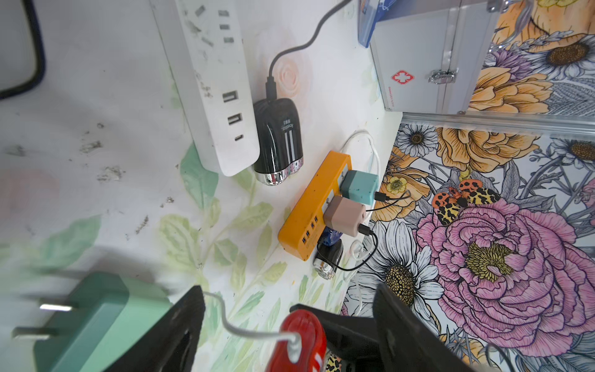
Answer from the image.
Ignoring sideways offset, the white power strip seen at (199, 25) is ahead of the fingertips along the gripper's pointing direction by 3.0 in.
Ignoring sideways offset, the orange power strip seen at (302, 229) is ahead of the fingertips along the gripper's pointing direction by 5.8 in.
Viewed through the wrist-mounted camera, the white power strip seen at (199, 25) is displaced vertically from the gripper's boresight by 4.2 in up.
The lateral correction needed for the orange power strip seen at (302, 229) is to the right.
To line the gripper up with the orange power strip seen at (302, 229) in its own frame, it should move 0.6 in to the right and 3.2 in down.
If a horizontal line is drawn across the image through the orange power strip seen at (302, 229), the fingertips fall below it.
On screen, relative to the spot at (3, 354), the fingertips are higher.
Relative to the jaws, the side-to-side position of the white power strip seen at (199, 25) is 2.0 in to the left.
